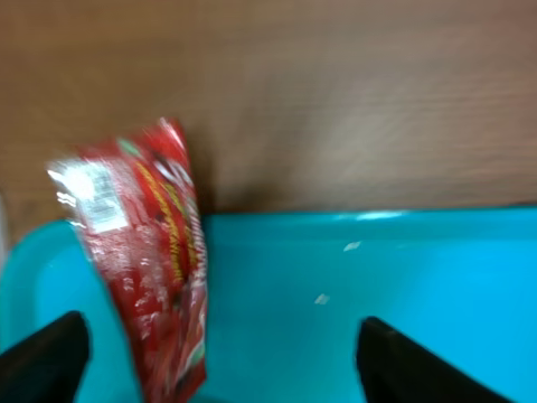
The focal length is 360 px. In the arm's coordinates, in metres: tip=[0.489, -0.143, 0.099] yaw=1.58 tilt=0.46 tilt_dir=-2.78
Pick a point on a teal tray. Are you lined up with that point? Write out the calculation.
Teal tray: at (464, 274)
Where the gripper would land: (252, 262)
Gap right in the picture ≈ 0.104 m
Gap up in the picture ≈ -0.002 m
Picture right, in the arm's axes = (cos(yaw), sin(yaw)) = (cos(1.58), sin(1.58)) = (-0.009, 1.000)
Picture up, in the arm's axes = (-sin(yaw), cos(yaw)) = (-1.000, -0.009)
Move = gap right × picture right + gap up × picture up = 0.104 × (-0.009, 1.000) + (-0.002) × (-1.000, -0.009) = (0.001, 0.104) m
New position = tip + move = (0.489, -0.143) + (0.001, 0.104) = (0.490, -0.039) m
Distance to move = √(0.001² + 0.104²) = 0.104 m
Lined up (within 0.02 m)? 0.104 ≥ 0.02, so no
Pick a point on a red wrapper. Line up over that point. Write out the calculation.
Red wrapper: at (126, 190)
Where the gripper would land: (252, 262)
Gap right in the picture ≈ -0.054 m
Gap up in the picture ≈ 0.036 m
Picture right, in the arm's axes = (cos(yaw), sin(yaw)) = (cos(1.58), sin(1.58)) = (-0.009, 1.000)
Picture up, in the arm's axes = (-sin(yaw), cos(yaw)) = (-1.000, -0.009)
Move = gap right × picture right + gap up × picture up = -0.054 × (-0.009, 1.000) + 0.036 × (-1.000, -0.009) = (-0.036, -0.054) m
New position = tip + move = (0.489, -0.143) + (-0.036, -0.054) = (0.453, -0.197) m
Distance to move = √((-0.036)² + (-0.054)²) = 0.065 m
Lined up to begin with (within 0.02 m)? 0.065 ≥ 0.02, so no
